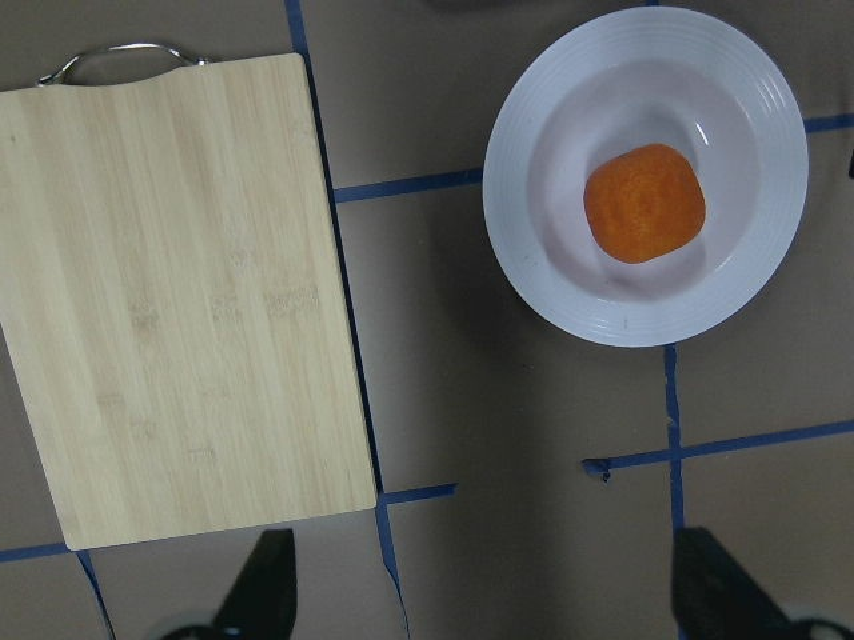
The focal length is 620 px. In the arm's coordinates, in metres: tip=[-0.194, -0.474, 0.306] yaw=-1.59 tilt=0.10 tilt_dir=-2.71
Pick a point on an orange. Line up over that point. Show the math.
Orange: at (645, 206)
Where the gripper would land: (430, 320)
Error right in the image ≈ 0.132 m
Error up in the image ≈ 0.085 m
Image right, in the arm's axes = (cos(yaw), sin(yaw)) = (cos(-1.59), sin(-1.59)) = (-0.019, -1.000)
Image up, in the arm's axes = (-sin(yaw), cos(yaw)) = (1.000, -0.019)
Move = error right · image right + error up · image up = 0.132 · (-0.019, -1.000) + 0.085 · (1.000, -0.019) = (0.082, -0.134) m
New position = tip + move = (-0.194, -0.474) + (0.082, -0.134) = (-0.112, -0.608) m
Length of the move = √(0.082² + (-0.134)²) = 0.157 m
Lined up before moving (within 0.02 m)? 0.157 ≥ 0.02, so no
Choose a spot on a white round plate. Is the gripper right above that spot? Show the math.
White round plate: at (642, 76)
Where the gripper would land: (430, 320)
Error right in the image ≈ 0.144 m
Error up in the image ≈ 0.170 m
Image right, in the arm's axes = (cos(yaw), sin(yaw)) = (cos(-1.59), sin(-1.59)) = (-0.019, -1.000)
Image up, in the arm's axes = (-sin(yaw), cos(yaw)) = (1.000, -0.019)
Move = error right · image right + error up · image up = 0.144 · (-0.019, -1.000) + 0.170 · (1.000, -0.019) = (0.167, -0.147) m
New position = tip + move = (-0.194, -0.474) + (0.167, -0.147) = (-0.027, -0.621) m
Length of the move = √(0.167² + (-0.147)²) = 0.222 m
Lined up (within 0.02 m)? 0.222 ≥ 0.02, so no
